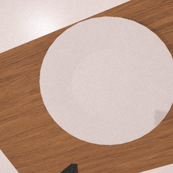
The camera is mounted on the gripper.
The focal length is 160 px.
* **the plate at (108, 80) depth value:** 28.7 cm
* **the surface at (36, 128) z distance from camera:** 35.1 cm
* **depth diff the surface at (30, 68) - the surface at (49, 2):** 4.4 cm
* **farther from viewpoint the surface at (101, 37) vs the surface at (5, 60):** The surface at (5, 60)
